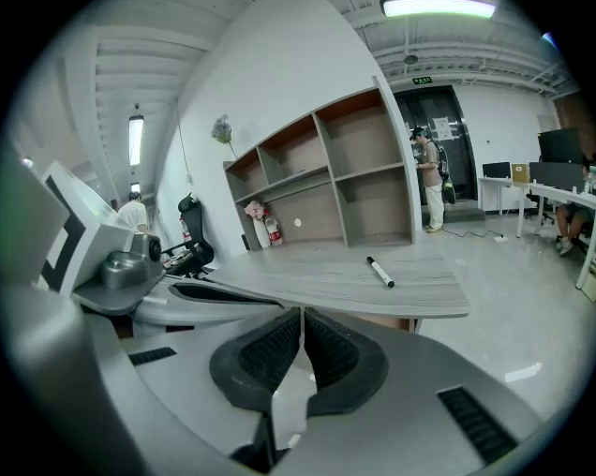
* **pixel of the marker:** (380, 271)
